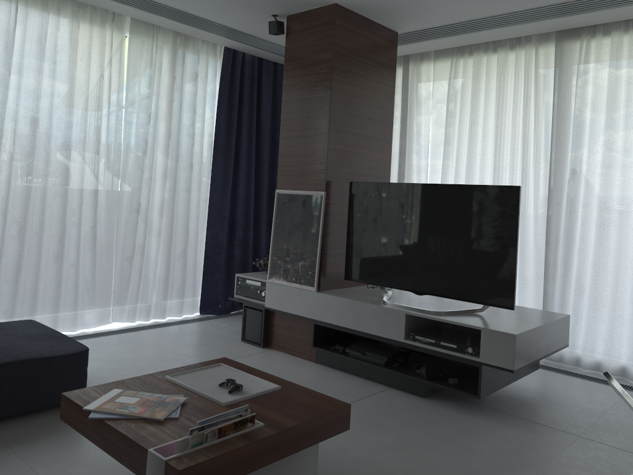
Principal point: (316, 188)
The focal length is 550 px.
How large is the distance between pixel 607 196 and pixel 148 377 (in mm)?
3353

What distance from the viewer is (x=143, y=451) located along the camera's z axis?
171cm

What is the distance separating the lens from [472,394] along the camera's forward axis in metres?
2.99

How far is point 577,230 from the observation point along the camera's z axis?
4.14 meters

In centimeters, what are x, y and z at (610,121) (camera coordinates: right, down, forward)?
(213, -49, 396)

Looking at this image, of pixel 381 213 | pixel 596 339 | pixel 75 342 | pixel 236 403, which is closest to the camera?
pixel 236 403

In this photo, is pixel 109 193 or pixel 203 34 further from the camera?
pixel 203 34

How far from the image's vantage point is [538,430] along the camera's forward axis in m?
2.88

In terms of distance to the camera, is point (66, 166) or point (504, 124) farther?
point (504, 124)

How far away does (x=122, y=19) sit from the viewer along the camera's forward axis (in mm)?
4476

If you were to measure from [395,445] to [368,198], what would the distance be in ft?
5.44

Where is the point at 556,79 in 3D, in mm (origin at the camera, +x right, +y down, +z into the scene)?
(1883, -856, 4281)

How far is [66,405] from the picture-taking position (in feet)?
6.84

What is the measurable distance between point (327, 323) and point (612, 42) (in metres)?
2.89

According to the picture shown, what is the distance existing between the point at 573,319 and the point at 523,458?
6.04ft

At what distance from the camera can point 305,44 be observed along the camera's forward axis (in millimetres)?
4074

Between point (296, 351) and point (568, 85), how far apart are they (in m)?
2.89

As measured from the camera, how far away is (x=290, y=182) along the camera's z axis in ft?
13.4

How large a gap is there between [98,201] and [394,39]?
2723 millimetres

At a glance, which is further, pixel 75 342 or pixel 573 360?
pixel 573 360

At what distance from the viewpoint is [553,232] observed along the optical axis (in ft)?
13.9

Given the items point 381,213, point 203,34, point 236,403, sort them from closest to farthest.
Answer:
point 236,403
point 381,213
point 203,34

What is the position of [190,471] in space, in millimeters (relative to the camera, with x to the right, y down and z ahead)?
(-373, 834, 1610)
